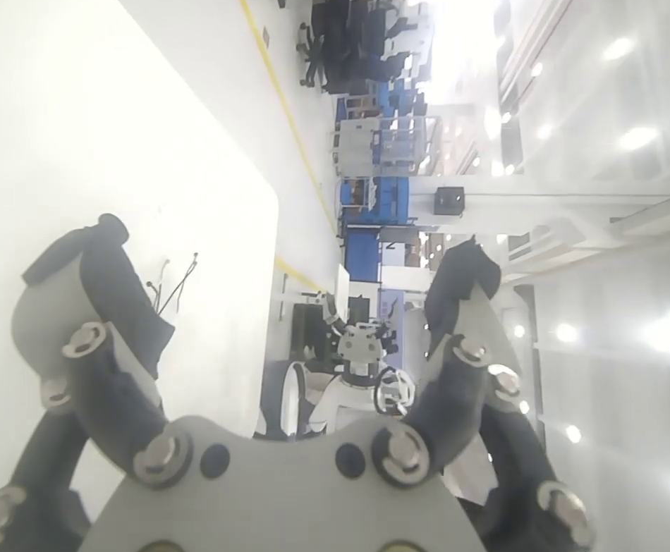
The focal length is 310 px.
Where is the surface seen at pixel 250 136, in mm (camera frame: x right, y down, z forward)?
(-626, -1029, 2116)

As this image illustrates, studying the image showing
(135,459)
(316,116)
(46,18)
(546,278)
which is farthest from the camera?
(546,278)

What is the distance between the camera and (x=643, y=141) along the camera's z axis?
171.51 inches

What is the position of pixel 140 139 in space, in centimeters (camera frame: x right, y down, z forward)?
(-22.1, -15.5, 31.0)

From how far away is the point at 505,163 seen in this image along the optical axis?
19.547ft

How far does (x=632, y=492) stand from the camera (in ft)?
15.170

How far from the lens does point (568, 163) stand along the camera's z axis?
17.136ft

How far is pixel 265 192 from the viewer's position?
0.727 metres

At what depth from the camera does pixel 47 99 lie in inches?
8.07

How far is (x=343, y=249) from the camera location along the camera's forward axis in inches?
236.97

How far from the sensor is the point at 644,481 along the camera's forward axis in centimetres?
452.1

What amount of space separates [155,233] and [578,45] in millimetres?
6753

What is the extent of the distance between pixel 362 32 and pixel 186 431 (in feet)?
14.301

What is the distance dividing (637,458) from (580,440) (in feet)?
2.269

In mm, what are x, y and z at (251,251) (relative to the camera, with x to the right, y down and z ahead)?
(-190, -58, 674)

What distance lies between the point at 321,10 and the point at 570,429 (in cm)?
652.6

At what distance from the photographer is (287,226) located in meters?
3.156

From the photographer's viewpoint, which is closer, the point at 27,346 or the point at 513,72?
the point at 27,346

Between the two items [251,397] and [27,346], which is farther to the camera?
[251,397]

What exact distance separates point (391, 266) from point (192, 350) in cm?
615.7

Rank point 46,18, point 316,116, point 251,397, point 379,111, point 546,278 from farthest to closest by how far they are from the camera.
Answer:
point 546,278 > point 379,111 > point 316,116 > point 251,397 > point 46,18

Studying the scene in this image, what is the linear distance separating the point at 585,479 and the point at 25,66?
6.705 m

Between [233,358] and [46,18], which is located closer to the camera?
[46,18]
